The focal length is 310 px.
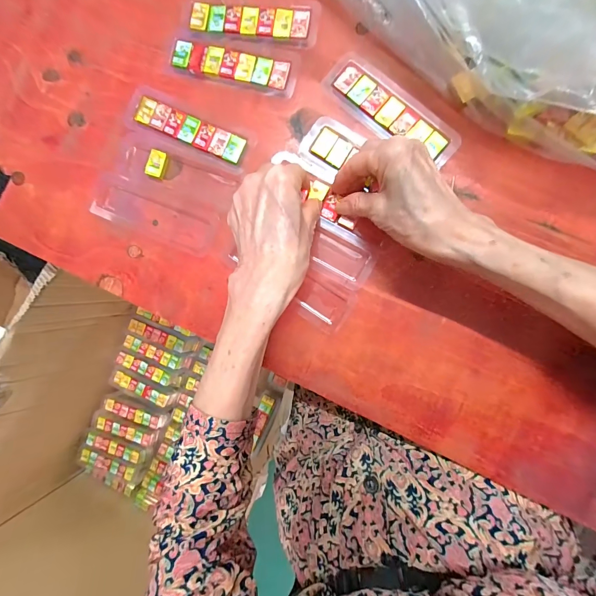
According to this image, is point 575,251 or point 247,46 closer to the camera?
point 575,251

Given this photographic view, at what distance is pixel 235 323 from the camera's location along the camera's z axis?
22.5cm

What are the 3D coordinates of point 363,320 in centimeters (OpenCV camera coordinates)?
(6.3, 2.2, 29.5)

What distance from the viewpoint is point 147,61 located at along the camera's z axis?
0.32m

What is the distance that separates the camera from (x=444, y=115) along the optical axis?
0.29 metres

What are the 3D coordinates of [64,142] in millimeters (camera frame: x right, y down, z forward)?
(-255, -171, 337)

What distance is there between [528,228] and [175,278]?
345mm

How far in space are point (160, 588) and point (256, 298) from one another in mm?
201

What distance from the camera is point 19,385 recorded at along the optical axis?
48.6cm

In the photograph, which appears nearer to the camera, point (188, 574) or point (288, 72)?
point (188, 574)

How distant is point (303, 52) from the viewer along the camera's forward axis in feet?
0.97

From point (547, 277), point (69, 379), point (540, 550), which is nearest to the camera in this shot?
point (547, 277)

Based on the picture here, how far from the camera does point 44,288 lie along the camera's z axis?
41.4 centimetres

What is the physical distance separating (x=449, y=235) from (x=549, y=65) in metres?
0.15

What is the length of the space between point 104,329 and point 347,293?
52.2 cm

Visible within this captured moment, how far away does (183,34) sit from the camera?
12.23 inches

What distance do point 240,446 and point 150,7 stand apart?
0.45 metres

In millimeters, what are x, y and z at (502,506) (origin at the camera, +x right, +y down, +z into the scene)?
(185, 188, 276)

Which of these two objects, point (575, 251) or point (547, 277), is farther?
point (575, 251)

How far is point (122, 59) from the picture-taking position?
32.7cm

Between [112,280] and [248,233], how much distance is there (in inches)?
7.57

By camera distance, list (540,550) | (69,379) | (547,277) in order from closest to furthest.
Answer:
(547,277) < (540,550) < (69,379)

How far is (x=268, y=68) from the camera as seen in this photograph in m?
0.30
